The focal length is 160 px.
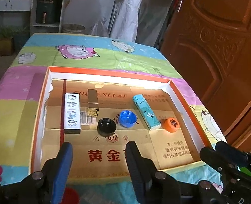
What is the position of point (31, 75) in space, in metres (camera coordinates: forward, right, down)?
(0.293, -0.204, -0.059)

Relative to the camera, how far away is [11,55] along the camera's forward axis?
1.38 metres

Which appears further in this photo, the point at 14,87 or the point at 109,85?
the point at 109,85

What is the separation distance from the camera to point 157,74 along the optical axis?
470 millimetres

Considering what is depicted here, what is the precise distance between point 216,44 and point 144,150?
703 mm

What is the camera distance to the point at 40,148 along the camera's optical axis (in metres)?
0.19

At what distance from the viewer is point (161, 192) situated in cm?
6.8

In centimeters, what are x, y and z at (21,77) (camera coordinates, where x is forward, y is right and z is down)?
(27.8, -22.3, -5.5)

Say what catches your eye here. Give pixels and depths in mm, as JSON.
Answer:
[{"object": "gold box", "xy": [93, 103], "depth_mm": 254}, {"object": "red cap", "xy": [68, 200], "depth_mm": 151}, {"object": "teal box", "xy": [145, 111], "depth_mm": 294}, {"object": "black cap", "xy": [106, 126], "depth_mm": 239}, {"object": "orange cap", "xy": [171, 125], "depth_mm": 290}, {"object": "blue cap", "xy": [127, 119], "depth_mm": 269}]

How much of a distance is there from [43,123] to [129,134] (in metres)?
0.14

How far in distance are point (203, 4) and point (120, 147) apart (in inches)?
36.53

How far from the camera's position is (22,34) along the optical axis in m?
1.34

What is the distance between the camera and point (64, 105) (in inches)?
10.14

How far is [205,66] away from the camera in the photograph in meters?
0.73

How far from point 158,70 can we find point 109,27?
160.0 cm

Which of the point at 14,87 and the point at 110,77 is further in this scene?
the point at 110,77

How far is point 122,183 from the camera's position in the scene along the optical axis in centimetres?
19.3

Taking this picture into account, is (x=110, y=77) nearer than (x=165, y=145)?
No
